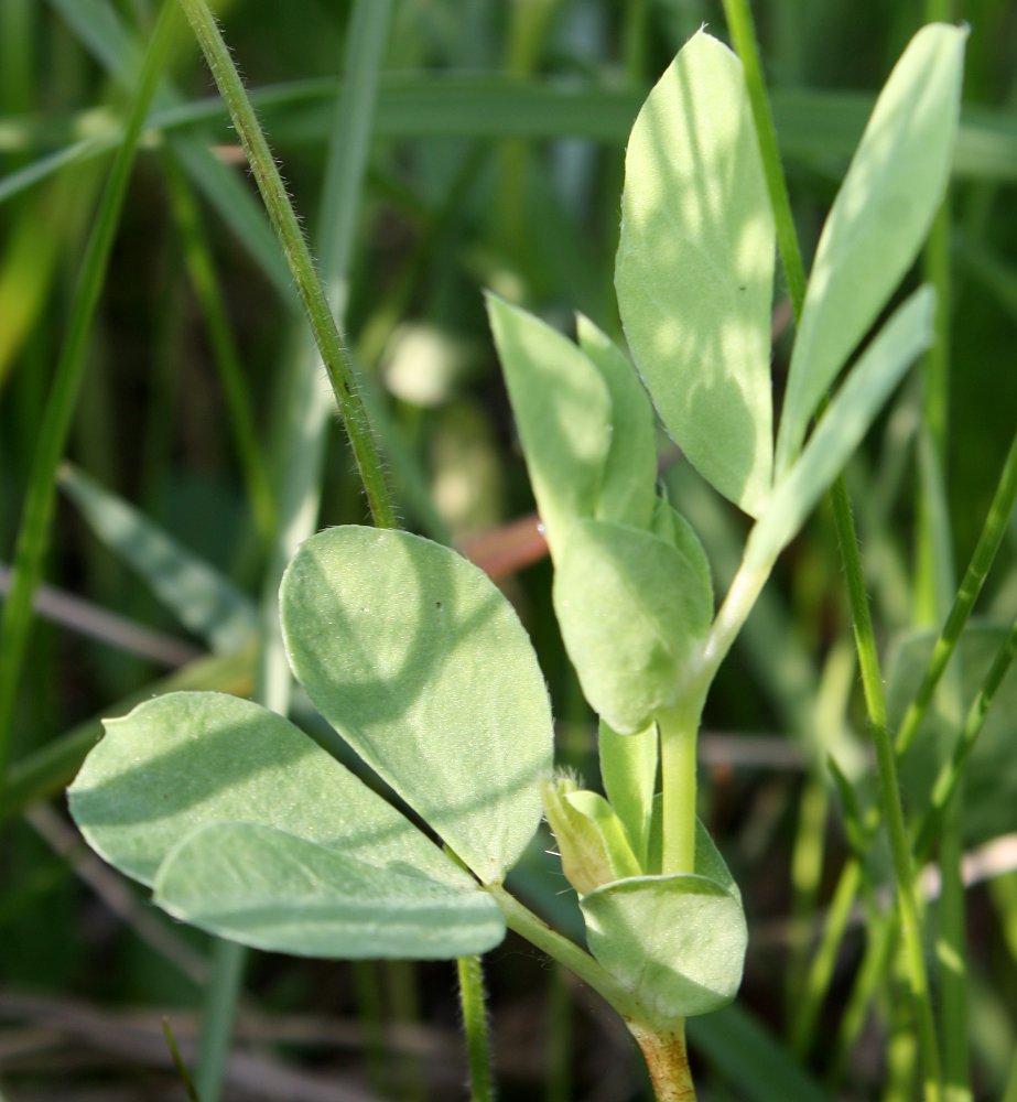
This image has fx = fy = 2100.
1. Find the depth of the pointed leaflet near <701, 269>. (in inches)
3.2
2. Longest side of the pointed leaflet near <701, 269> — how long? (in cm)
1.7
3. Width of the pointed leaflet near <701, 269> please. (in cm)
0.6
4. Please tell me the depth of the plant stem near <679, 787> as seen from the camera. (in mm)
80
